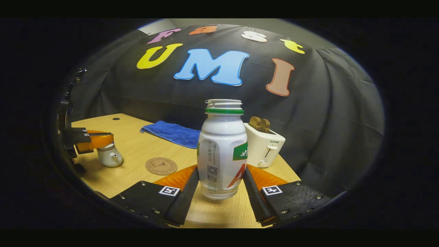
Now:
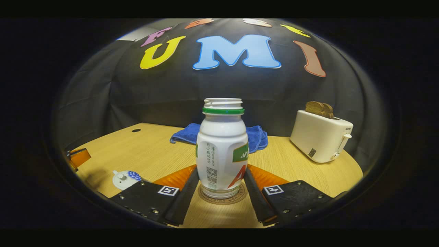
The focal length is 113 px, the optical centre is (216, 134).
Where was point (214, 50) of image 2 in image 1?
[194, 64]
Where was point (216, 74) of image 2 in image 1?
[188, 85]
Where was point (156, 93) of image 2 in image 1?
[140, 91]
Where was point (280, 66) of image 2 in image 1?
[240, 84]
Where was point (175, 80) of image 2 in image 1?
[157, 83]
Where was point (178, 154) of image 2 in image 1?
[142, 139]
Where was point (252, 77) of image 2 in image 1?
[214, 91]
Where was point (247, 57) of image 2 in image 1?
[217, 73]
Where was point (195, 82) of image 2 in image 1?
[170, 89]
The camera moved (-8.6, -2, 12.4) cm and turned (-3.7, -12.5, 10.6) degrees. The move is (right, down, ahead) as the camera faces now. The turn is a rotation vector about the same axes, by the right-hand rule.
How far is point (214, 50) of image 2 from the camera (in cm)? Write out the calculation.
Same point in image 1: (194, 64)
Lens distortion: too large to triangulate
Estimated depth ≈ 35.0 cm
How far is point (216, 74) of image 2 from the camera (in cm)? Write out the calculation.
Same point in image 1: (188, 85)
Lens distortion: too large to triangulate
Estimated depth ≈ 39.8 cm
